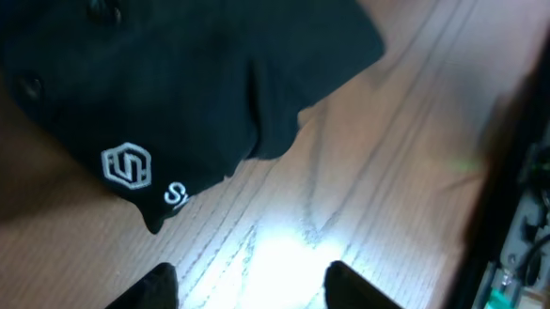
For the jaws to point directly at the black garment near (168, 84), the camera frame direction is up.
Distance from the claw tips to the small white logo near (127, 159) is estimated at 7.6 centimeters.
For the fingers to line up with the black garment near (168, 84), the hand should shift 3.4 centimeters left.
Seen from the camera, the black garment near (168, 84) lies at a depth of 12.8 centimeters.
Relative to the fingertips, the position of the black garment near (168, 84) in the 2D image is higher.
